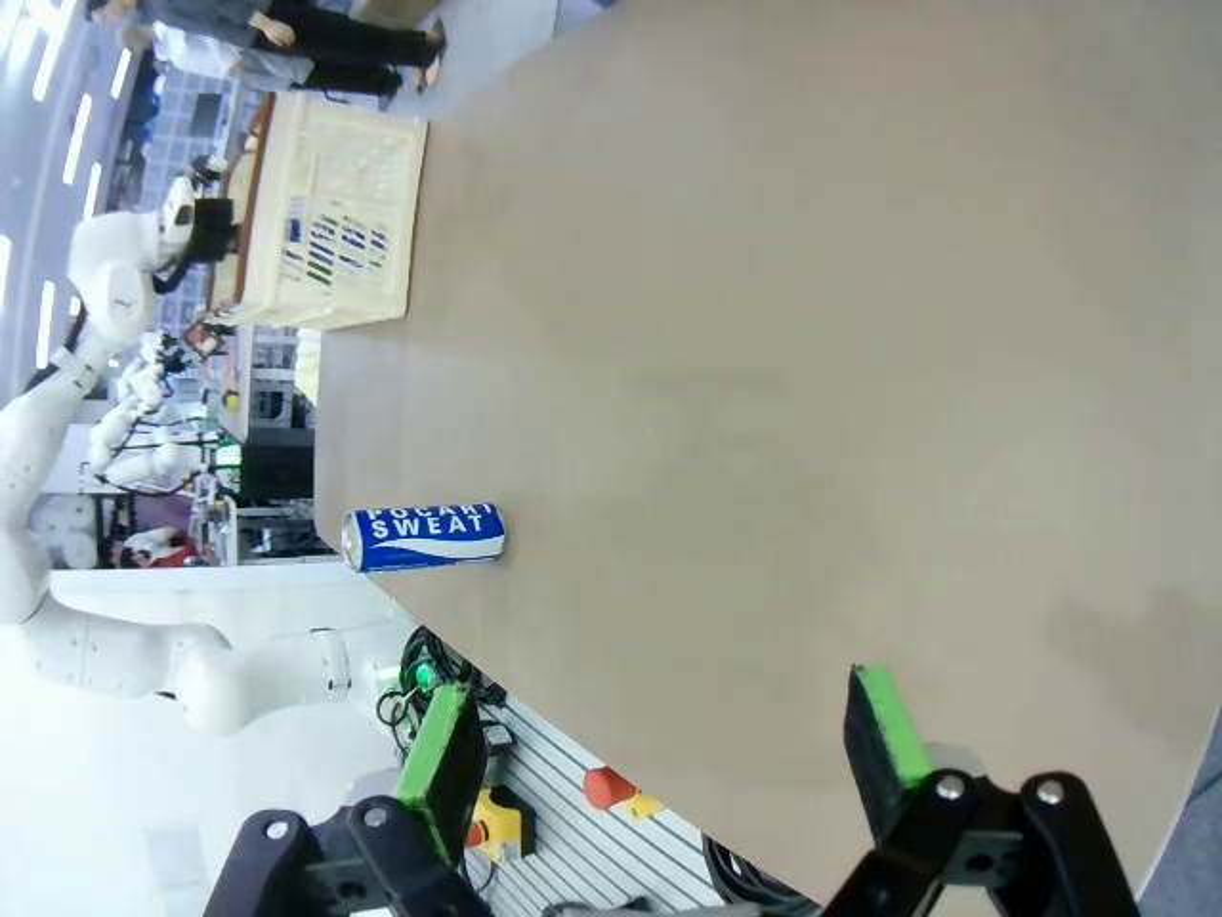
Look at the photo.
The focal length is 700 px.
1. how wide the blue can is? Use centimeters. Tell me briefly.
Looks like 4 cm.
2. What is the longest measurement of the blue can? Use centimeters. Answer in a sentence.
I'd guess 13 cm.
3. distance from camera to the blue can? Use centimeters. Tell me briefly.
Roughly 51 cm from the viewpoint.
